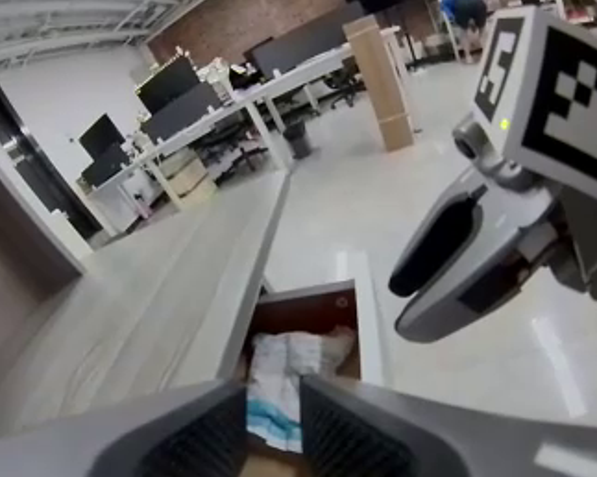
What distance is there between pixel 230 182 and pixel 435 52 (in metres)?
3.666

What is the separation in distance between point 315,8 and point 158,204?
394.7cm

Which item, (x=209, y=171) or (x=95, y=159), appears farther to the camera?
(x=209, y=171)

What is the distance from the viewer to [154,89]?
2.030m

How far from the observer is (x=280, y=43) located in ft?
5.683

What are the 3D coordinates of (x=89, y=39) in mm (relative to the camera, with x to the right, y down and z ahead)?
(-2937, -2970, 2858)

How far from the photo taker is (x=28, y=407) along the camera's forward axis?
133 mm

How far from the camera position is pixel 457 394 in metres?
0.613

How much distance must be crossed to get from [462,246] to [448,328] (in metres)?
0.047

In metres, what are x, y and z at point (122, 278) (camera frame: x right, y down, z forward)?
(-0.179, 0.041, 0.248)

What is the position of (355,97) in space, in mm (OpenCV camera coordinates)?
(842, -2001, 3713)

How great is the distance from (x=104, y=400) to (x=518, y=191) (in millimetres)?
247

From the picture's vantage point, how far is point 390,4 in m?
3.331

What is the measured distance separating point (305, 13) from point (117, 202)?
4052mm

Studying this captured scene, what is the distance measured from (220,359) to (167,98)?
8.446ft

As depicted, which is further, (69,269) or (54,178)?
(54,178)

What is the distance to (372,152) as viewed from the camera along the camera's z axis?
81.51 inches

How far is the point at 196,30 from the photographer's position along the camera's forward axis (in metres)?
3.896

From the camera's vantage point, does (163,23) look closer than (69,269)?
No

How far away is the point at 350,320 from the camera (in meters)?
0.251

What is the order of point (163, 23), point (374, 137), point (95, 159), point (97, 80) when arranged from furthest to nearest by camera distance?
point (163, 23), point (97, 80), point (95, 159), point (374, 137)

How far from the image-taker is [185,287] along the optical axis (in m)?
0.182

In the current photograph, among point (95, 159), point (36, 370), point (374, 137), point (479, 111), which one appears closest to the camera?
point (479, 111)
